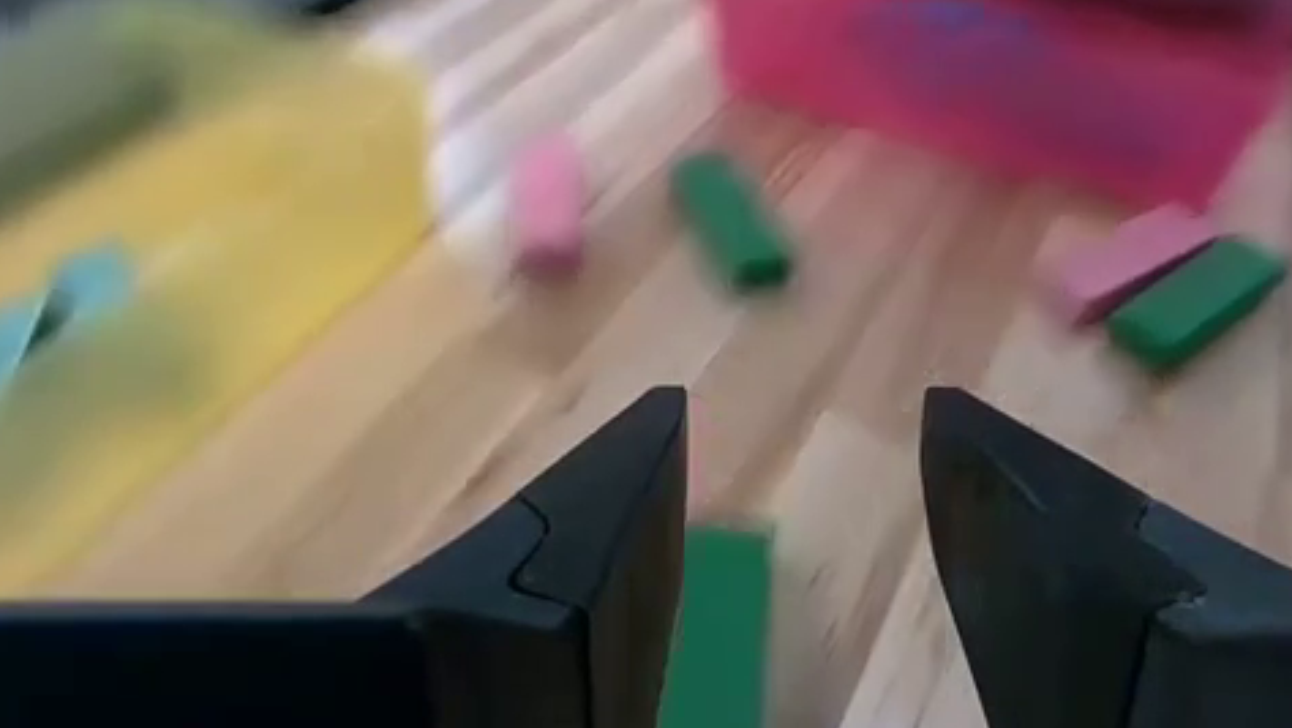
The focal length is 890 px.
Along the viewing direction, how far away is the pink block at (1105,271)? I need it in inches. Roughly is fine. It's about 13 inches away.
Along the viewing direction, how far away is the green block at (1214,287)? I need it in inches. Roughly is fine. It's about 13 inches away.
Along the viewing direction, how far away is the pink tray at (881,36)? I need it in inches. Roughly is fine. It's about 15 inches away.
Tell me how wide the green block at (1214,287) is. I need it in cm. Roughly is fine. 3 centimetres or so.
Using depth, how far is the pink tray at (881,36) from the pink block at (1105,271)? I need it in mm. 135 millimetres
